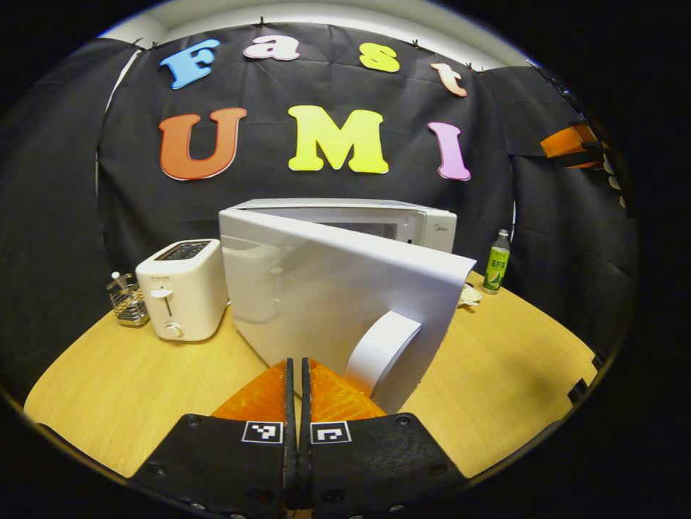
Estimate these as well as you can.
Operator: Quick one: depth of the white toaster at [181, 299], in metres? (Use "not visible" if it's out of view.)
Robot: Approximately 0.276 meters.
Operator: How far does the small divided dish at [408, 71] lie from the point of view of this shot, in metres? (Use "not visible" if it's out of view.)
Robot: not visible
